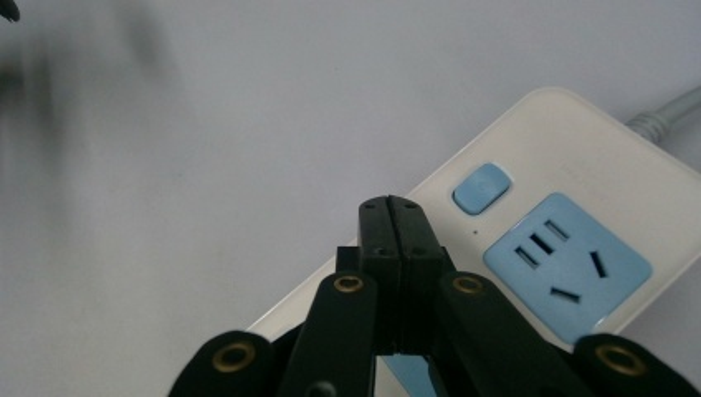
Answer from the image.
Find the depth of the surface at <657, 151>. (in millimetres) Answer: 112 millimetres.
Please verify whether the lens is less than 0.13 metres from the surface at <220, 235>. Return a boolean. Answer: False
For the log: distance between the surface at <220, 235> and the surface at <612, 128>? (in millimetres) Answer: 160 millimetres.
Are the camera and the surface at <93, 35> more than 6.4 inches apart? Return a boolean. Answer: True
